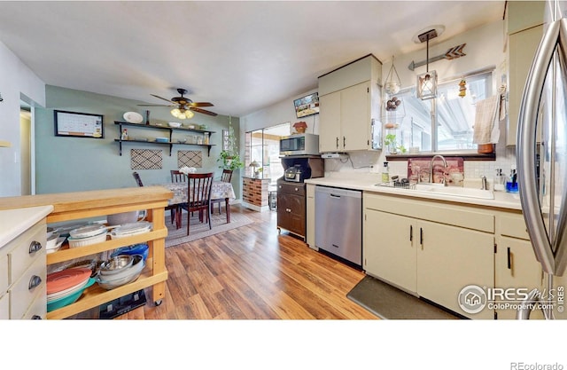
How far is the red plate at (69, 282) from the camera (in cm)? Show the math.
Edge pixels: (46, 285), (91, 272)
True span ≈ 30.7 cm
Span in pixels = √((91 - 46)² + (285 - 272)²) = 47 px
Focal length ≈ 190 px
Distance = focal length × true span / span in pixels = 190 × 30.7 / 47 = 124.1 cm
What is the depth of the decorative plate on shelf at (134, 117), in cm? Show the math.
Edge pixels: (122, 115), (143, 119)
True span ≈ 42.1 cm
Span in pixels = √((143 - 122)² + (119 - 115)²) = 21 px
Distance = focal length × true span / span in pixels = 190 × 42.1 / 21 = 380.9 cm
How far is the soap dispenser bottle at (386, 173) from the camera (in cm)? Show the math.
Edge pixels: (384, 161), (385, 183)
True span ≈ 27.6 cm
Span in pixels = √((385 - 384)² + (183 - 161)²) = 22 px
Distance = focal length × true span / span in pixels = 190 × 27.6 / 22 = 238.4 cm
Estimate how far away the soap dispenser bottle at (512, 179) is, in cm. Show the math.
Edge pixels: (512, 168), (512, 193)
True span ≈ 20.4 cm
Span in pixels = 193 - 168 = 25 px
Distance = focal length × true span / span in pixels = 190 × 20.4 / 25 = 155.0 cm
